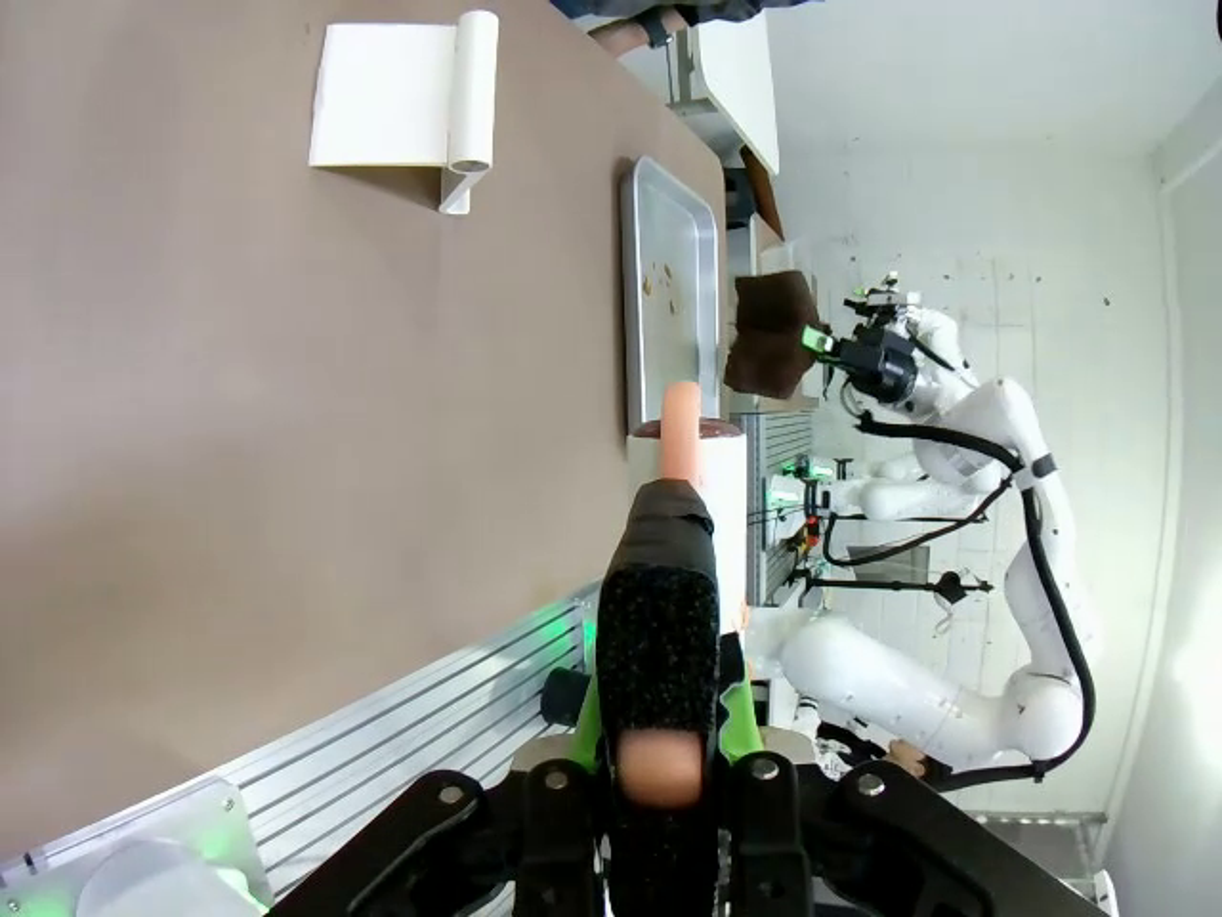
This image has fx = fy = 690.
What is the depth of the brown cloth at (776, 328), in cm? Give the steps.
Physical size: about 15.4 cm
Endpoints: (769, 395), (783, 272)
Size in pixels = sqrt((783 - 769)^2 + (395 - 272)^2) = 124 px
Distance = focal length * physical size / size in pixels = 690 * 15.4 / 124 = 85.7 cm
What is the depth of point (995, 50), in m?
2.252
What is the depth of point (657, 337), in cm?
85.6
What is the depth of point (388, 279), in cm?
43.4
